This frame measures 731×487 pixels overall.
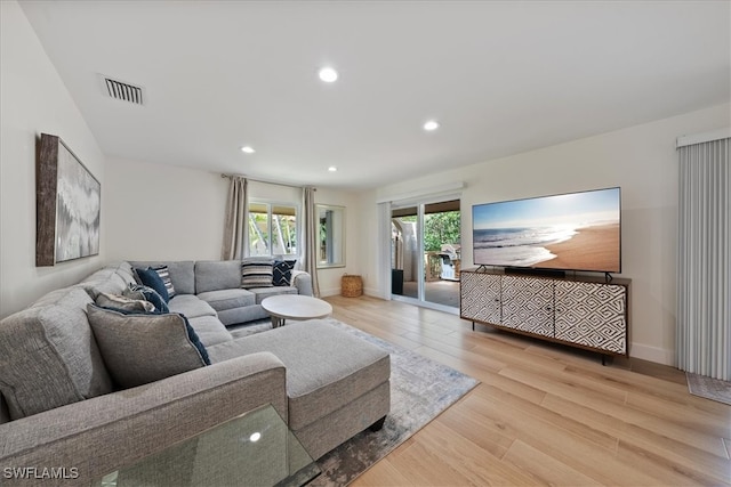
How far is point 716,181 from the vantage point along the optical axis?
211 cm

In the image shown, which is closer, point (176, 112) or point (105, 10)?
point (105, 10)

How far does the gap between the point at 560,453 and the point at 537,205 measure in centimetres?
228

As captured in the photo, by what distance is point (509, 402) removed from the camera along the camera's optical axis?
1.88 meters

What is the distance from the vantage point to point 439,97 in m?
1.98

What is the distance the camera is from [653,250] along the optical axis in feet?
8.07

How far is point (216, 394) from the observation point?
0.94 metres

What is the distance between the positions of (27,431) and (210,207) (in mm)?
3968

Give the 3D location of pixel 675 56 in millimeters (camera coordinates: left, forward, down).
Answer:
(-1845, 1571, -1115)

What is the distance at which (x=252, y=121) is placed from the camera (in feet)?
7.81

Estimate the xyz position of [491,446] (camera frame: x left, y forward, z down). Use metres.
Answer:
(-0.71, 1.49, 1.15)

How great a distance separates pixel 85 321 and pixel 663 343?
13.5 feet

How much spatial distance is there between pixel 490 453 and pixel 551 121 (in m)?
2.66

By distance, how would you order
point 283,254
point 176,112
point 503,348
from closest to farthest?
point 176,112 < point 503,348 < point 283,254

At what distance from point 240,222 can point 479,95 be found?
3806 mm

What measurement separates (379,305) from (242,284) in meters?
2.26

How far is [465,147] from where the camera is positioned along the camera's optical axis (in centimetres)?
306

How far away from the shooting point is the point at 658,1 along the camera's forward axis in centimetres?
122

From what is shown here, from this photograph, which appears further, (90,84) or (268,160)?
(268,160)

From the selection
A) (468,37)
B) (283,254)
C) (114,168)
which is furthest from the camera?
(283,254)

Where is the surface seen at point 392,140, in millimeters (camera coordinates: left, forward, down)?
(-288, 2836, -1104)

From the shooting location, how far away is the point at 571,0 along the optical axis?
1200 millimetres

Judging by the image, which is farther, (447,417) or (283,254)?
(283,254)
